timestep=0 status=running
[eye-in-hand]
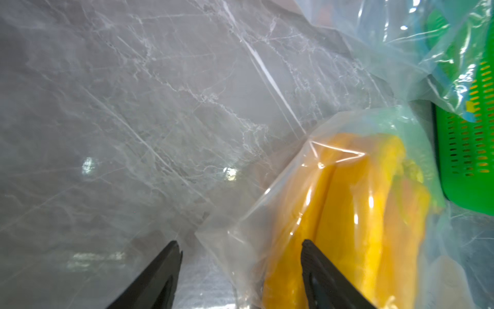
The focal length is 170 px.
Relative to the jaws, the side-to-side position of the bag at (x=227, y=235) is 1.1 centimeters left.
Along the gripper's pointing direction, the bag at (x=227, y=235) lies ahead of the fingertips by 2.8 centimeters.
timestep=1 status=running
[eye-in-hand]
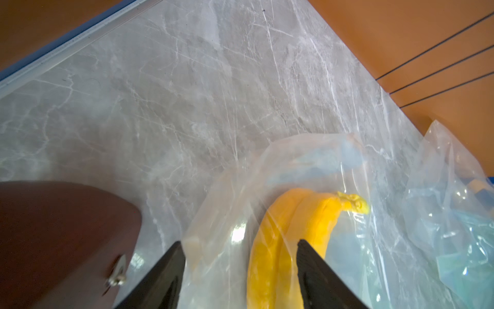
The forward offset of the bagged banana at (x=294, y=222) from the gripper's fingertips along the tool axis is 5.0 centimeters.
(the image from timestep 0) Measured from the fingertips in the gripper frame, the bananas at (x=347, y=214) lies 6.8 centimeters right, 0.4 centimeters up and 2.0 centimeters forward.
